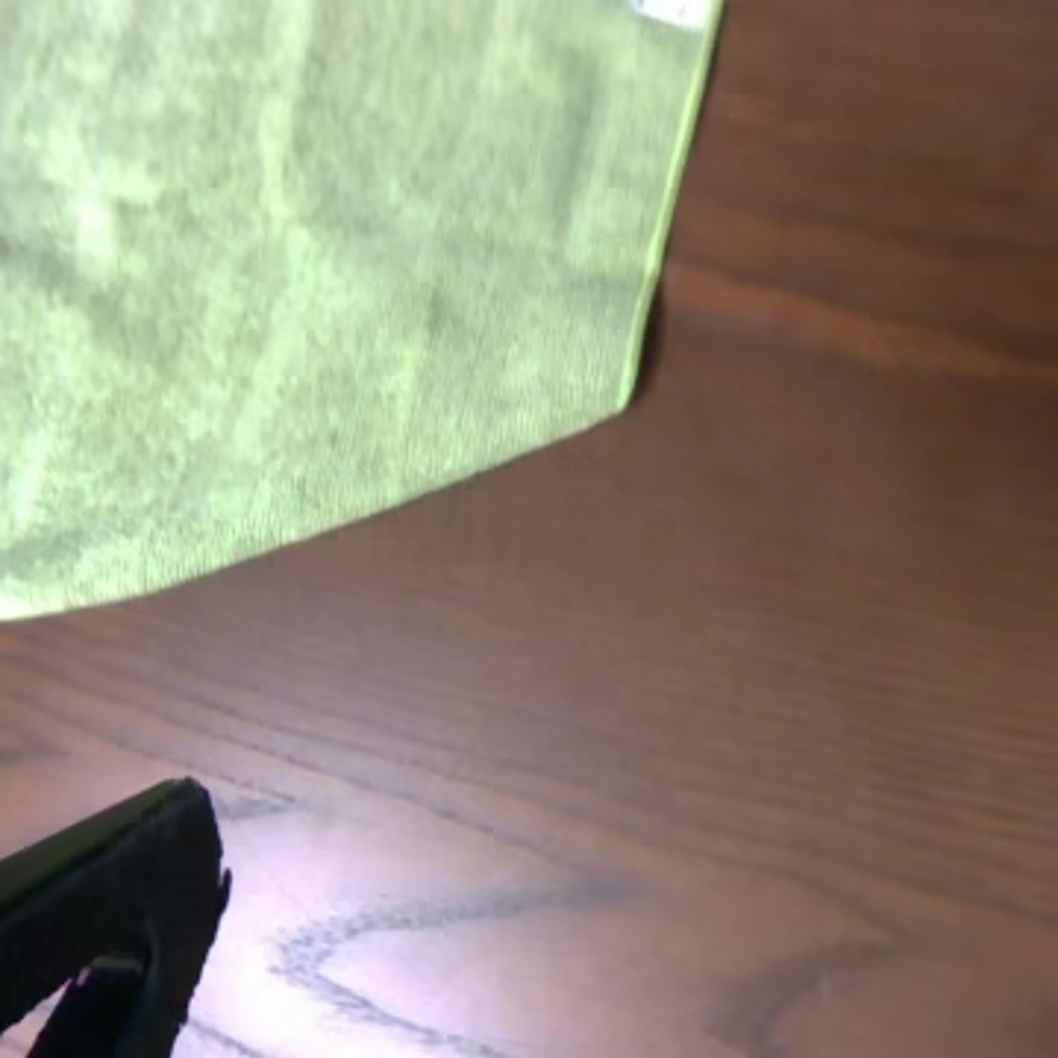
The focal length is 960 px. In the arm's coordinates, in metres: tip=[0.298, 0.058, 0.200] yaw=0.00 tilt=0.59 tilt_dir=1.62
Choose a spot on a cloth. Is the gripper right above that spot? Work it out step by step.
Cloth: pixel (227, 254)
Spot straight below the gripper: (695, 740)
Error right in the image ≈ -0.162 m
Error up in the image ≈ 0.161 m
Image right, in the arm's axes = (cos(yaw), sin(yaw)) = (cos(0.00), sin(0.00)) = (1.000, 0.000)
Image up, in the arm's axes = (-sin(yaw), cos(yaw)) = (0.000, 1.000)
Move = error right × image right + error up × image up = -0.162 × (1.000, 0.000) + 0.161 × (0.000, 1.000) = (-0.162, 0.161) m
New position = tip + move = (0.298, 0.058) + (-0.162, 0.161) = (0.136, 0.219) m
Length of the move = √((-0.162)² + 0.161²) = 0.228 m
Lined up (within 0.02 m)? 0.228 ≥ 0.02, so no
